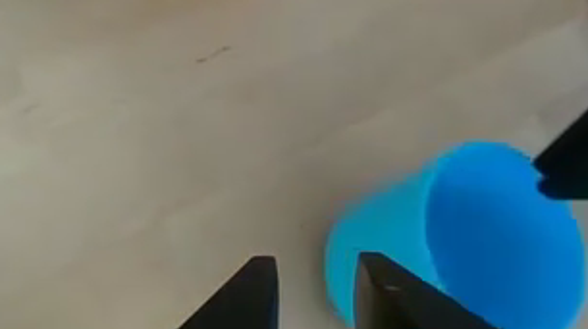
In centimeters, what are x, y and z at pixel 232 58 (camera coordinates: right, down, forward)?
(-3.4, -5.7, 33.4)

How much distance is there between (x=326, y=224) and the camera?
0.335 metres

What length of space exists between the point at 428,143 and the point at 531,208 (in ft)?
0.343

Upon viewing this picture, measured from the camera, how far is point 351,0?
38.1cm

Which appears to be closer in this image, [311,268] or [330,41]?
[311,268]

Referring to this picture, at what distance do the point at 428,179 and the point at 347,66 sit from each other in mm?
130

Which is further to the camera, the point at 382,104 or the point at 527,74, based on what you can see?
the point at 527,74

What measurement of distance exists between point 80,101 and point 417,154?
0.639 feet

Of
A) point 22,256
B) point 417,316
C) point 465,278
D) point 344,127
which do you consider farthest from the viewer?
point 344,127

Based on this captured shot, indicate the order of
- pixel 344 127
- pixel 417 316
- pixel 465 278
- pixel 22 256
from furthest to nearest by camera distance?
pixel 344 127 > pixel 465 278 > pixel 22 256 > pixel 417 316

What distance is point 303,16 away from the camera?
0.362 m

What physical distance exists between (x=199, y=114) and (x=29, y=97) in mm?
83

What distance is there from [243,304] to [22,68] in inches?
9.52

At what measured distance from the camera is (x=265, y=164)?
12.87 inches

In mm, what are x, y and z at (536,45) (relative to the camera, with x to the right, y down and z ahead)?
(167, -83, 447)

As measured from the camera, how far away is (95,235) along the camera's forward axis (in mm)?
278

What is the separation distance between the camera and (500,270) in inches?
11.64

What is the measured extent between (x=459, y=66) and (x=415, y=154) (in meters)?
0.075

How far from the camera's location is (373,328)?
7.7 centimetres

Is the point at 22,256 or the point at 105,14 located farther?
the point at 105,14

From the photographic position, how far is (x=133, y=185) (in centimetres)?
29.2

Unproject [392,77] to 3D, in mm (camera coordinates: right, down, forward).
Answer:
(58, -52, 381)

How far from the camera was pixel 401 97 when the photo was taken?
1.248ft
